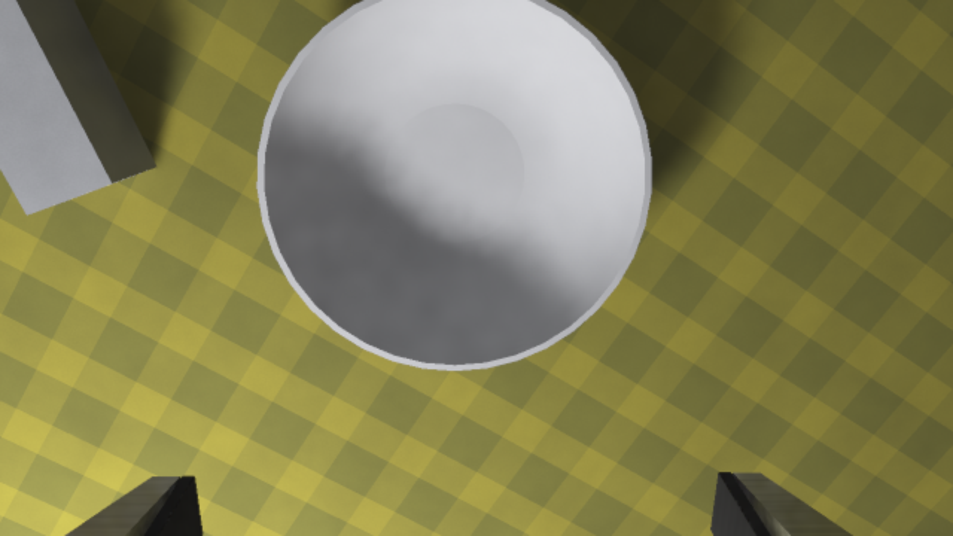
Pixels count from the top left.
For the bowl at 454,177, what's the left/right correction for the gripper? 0.1 inches to the left
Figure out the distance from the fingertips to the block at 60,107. 10.5 inches
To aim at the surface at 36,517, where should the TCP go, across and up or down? 9.6 inches to the left and 7.6 inches down
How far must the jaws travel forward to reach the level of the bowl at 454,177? 10.1 inches
